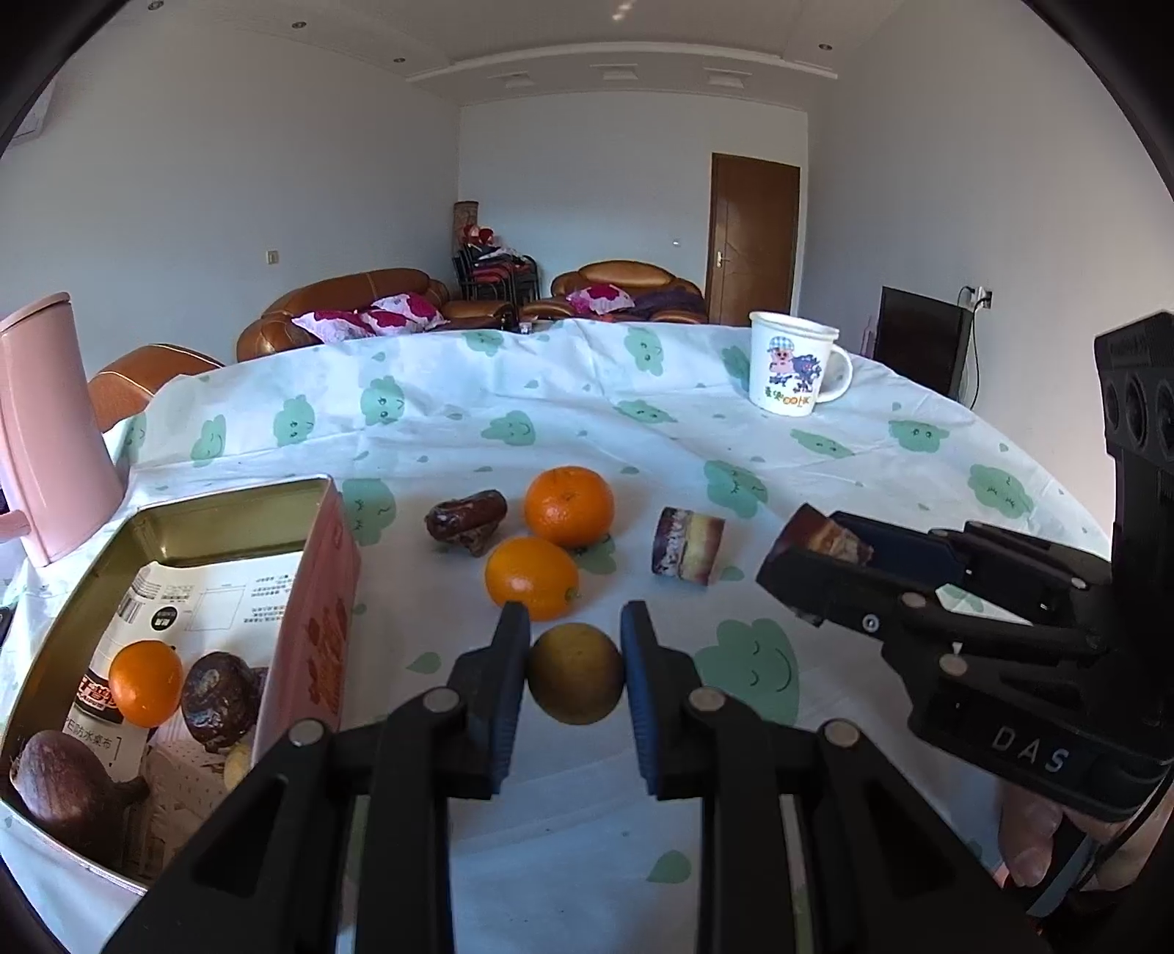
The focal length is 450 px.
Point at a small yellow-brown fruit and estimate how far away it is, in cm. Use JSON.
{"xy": [574, 674], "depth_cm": 10.0}
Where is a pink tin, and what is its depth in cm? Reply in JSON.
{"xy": [309, 610], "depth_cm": 13.6}
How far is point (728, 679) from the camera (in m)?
0.16
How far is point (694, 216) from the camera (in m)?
3.58
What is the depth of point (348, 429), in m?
0.37
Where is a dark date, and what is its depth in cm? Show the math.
Pixel: (468, 516)
Endpoints: (442, 501), (495, 532)
Apparent size = √((495 - 442)² + (532 - 501)²) = 61 px
Actual size ≈ 3.1 cm
Depth = focal length · actual size / apparent size = 450 · 3.1 / 61 = 22.9 cm
